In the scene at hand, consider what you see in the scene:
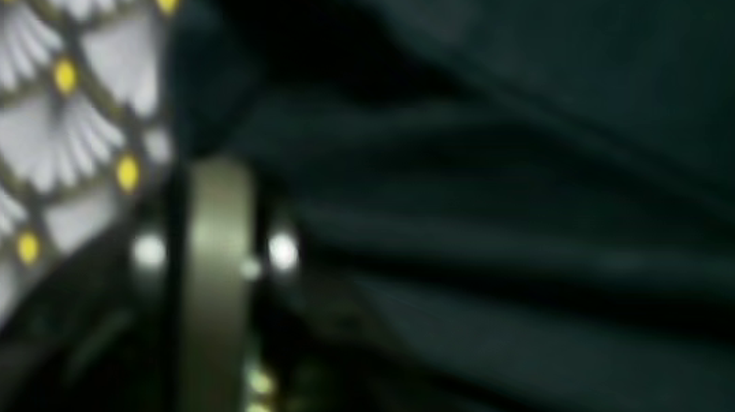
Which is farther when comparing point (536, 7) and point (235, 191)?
point (536, 7)

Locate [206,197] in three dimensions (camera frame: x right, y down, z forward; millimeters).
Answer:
(-21, -1, 97)

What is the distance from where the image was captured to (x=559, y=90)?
0.471 feet

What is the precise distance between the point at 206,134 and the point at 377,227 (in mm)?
38

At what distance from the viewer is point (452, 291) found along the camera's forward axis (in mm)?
141

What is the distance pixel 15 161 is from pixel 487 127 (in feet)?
0.324

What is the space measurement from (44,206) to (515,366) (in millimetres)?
101

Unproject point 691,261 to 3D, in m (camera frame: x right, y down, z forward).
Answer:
(0.052, 0.010, 0.139)

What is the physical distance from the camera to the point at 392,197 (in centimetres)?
14.2

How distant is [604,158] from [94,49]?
0.337ft

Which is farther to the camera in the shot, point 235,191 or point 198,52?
point 198,52

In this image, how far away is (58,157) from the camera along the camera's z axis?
15.4 centimetres

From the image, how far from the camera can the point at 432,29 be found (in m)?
0.146

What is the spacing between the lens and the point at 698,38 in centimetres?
14.9

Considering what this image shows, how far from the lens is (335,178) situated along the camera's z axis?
142mm

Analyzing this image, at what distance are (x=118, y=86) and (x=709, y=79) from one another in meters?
0.110

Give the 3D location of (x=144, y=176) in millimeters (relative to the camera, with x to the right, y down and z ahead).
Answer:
(-47, -6, 153)

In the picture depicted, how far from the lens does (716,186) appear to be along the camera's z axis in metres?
0.141

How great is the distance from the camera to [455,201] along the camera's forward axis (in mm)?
143

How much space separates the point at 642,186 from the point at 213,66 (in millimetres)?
81

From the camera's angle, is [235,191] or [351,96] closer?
[235,191]
